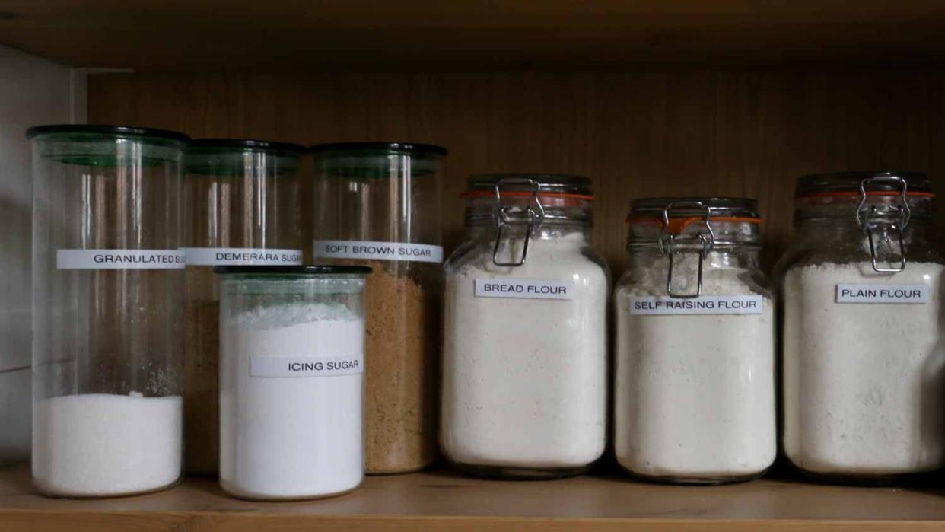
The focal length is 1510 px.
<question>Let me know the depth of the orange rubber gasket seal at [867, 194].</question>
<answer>1.089 m.</answer>
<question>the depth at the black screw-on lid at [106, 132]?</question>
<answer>1.040 m.</answer>
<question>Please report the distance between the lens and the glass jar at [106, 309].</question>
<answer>1.060 m.</answer>
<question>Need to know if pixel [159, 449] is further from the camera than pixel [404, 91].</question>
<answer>No.</answer>
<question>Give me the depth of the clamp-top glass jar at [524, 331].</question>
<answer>1.073 m.</answer>
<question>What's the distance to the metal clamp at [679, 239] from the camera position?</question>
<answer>1.084 m.</answer>
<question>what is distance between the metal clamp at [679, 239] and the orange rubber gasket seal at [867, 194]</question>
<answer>0.141 m.</answer>
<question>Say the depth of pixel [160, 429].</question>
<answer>1.046 m.</answer>
